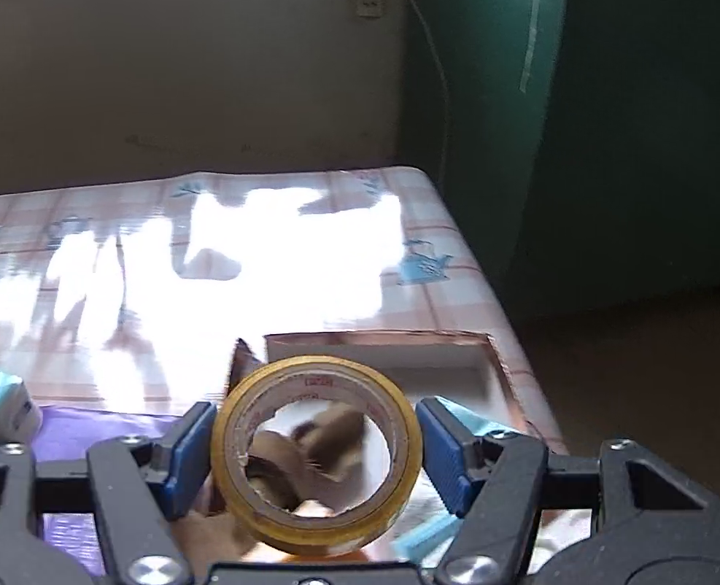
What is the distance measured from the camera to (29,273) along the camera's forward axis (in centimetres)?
45.8

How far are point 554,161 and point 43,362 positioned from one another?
66.8cm

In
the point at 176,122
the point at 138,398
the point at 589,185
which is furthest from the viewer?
the point at 176,122

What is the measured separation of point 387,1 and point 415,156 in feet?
1.140

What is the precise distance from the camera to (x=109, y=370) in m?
0.384

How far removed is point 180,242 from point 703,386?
1.013 m

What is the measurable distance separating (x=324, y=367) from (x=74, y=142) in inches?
45.62

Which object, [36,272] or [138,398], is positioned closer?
[138,398]

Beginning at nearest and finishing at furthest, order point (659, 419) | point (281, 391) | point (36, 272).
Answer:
point (281, 391) → point (36, 272) → point (659, 419)

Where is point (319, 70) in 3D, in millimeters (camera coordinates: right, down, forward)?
(-82, -485, 1116)

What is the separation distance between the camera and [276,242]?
1.702ft

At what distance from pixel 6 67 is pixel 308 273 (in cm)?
91.9

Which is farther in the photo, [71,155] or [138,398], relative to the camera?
[71,155]

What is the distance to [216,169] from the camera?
1205mm

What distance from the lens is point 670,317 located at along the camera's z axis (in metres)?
1.093

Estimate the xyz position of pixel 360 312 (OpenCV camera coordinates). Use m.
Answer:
(0.001, 0.017, 0.453)

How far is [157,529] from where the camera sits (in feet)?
0.211

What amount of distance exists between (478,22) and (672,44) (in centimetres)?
31.4

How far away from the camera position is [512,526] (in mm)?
67

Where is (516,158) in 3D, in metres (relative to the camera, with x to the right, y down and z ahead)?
(0.232, -0.194, 0.756)

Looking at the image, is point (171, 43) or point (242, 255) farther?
point (171, 43)

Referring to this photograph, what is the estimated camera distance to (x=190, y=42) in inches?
39.33

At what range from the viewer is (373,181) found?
61.2 cm
